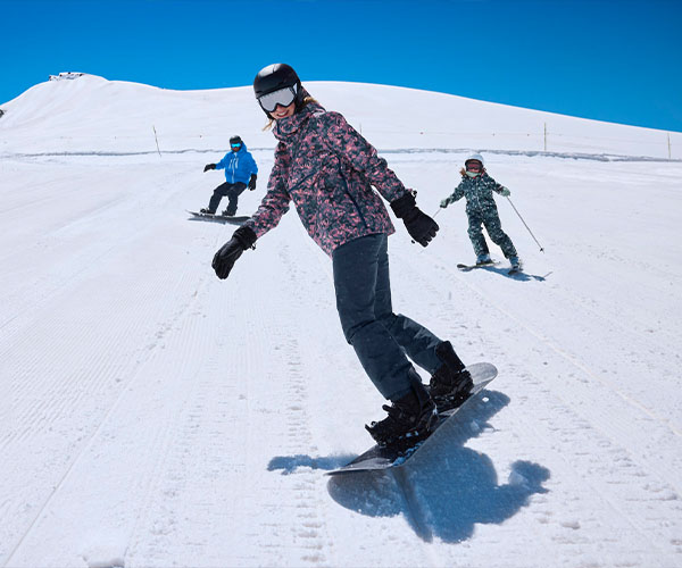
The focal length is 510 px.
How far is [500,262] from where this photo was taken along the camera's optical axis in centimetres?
597

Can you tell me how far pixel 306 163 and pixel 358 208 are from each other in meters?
0.32

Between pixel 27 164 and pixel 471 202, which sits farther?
pixel 27 164

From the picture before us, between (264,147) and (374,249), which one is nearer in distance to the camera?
(374,249)

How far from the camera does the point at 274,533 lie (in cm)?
182

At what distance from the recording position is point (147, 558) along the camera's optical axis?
5.56 feet

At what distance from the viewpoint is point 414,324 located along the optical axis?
2.54m

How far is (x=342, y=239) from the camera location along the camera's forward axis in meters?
2.21

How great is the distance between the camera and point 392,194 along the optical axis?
2.31 metres

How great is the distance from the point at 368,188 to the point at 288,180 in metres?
0.40

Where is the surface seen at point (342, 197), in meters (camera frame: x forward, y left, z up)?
(2.23, -0.01, 0.38)

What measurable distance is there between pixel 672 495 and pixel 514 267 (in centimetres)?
383

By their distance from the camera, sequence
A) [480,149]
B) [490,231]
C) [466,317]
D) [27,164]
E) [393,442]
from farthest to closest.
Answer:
[480,149] > [27,164] > [490,231] > [466,317] > [393,442]

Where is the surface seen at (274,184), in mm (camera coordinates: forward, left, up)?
(2529, 332, 497)

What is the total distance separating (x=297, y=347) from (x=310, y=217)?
139cm

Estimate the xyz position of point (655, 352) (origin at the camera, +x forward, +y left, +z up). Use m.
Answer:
(3.26, -2.03, -0.44)

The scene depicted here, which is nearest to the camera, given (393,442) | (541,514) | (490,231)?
(541,514)

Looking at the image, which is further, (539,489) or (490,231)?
(490,231)

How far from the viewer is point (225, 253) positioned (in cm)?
244

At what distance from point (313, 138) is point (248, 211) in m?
8.00

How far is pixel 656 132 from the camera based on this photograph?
3650 centimetres

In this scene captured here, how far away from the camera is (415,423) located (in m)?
2.24

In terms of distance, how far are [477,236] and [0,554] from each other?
5461mm
